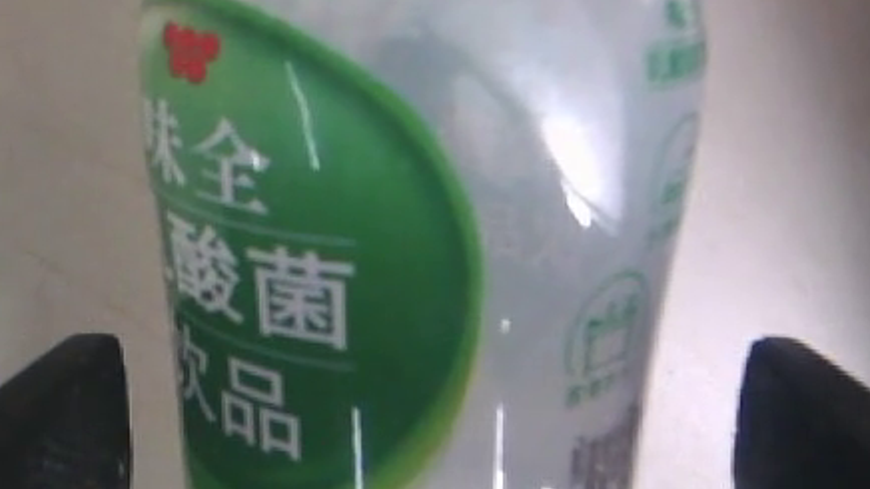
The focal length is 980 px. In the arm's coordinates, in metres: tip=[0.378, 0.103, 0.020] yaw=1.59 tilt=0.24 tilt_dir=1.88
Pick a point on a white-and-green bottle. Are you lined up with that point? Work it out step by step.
White-and-green bottle: at (422, 32)
Going straight down, the gripper lands at: (441, 410)
Error right in the picture ≈ -0.008 m
Error up in the picture ≈ 0.051 m
Picture right, in the arm's axes = (cos(yaw), sin(yaw)) = (cos(1.59), sin(1.59)) = (-0.019, 1.000)
Picture up, in the arm's axes = (-sin(yaw), cos(yaw)) = (-1.000, -0.019)
Move = error right * picture right + error up * picture up = -0.008 * (-0.019, 1.000) + 0.051 * (-1.000, -0.019) = (-0.051, -0.009) m
Target = tip + move = (0.378, 0.103) + (-0.051, -0.009) = (0.327, 0.094) m
Distance to move = sqrt((-0.051)^2 + (-0.009)^2) = 0.052 m
Lined up (within 0.02 m)? 0.052 >= 0.02, so no
